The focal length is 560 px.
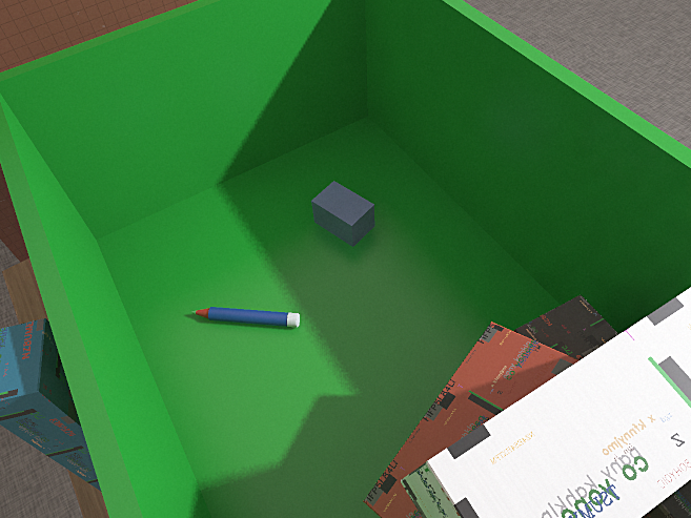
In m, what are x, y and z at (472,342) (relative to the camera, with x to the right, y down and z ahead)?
(0.120, 0.078, 0.541)

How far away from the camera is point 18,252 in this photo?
77.8 cm

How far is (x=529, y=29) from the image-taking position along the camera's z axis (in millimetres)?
2276

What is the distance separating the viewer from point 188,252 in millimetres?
621

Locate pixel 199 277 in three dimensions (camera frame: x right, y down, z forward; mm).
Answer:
(-157, 20, 600)

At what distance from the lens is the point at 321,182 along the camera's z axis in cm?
67.4

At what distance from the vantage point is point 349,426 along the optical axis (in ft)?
1.636

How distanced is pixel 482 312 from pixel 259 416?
235 millimetres

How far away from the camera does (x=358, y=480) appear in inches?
18.57

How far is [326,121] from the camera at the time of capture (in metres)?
0.706

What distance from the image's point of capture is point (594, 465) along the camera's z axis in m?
0.245

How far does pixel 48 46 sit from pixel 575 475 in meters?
0.661

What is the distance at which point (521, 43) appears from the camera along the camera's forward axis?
0.454 metres

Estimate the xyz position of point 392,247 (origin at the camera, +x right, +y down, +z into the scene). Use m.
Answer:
(0.051, -0.013, 0.612)

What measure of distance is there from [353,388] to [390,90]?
34.6cm
